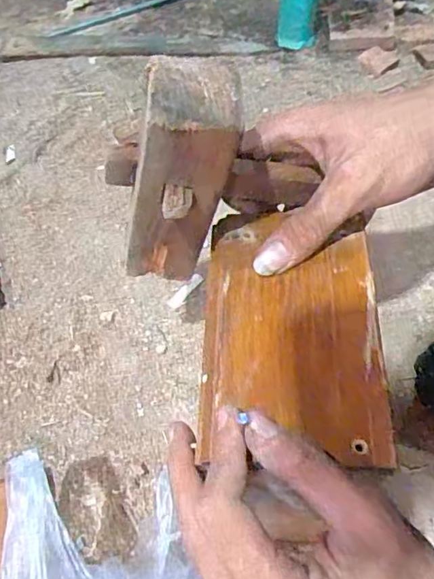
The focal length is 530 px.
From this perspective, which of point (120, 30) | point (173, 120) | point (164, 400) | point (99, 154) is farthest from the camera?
point (120, 30)

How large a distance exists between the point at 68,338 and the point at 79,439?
91 mm

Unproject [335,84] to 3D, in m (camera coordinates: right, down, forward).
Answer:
(0.139, -0.240, 0.649)

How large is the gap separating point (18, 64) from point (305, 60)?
1.177 feet

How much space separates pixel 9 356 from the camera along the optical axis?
44.8 centimetres

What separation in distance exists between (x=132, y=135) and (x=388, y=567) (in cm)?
50.0

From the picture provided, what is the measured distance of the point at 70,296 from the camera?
0.478 metres

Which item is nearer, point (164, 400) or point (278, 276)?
point (278, 276)

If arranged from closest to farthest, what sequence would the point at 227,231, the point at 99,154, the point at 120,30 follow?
1. the point at 227,231
2. the point at 99,154
3. the point at 120,30

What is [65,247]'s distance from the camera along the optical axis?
0.509 m

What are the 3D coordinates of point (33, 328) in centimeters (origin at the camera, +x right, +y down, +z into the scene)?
(-16.3, 3.5, 46.2)

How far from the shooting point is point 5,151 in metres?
0.581

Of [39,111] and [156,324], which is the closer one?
[156,324]

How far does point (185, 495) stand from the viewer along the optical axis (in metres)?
0.221

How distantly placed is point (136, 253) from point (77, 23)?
0.552 metres

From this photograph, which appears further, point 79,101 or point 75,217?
point 79,101

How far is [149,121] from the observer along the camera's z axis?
22.5 cm

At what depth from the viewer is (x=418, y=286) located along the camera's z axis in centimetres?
46.6

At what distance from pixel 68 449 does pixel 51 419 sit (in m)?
0.030

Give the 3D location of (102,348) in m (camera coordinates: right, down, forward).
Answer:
(-0.099, 0.051, 0.448)

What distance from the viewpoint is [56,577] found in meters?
0.266

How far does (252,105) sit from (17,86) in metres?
0.286

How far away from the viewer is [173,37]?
2.329 ft
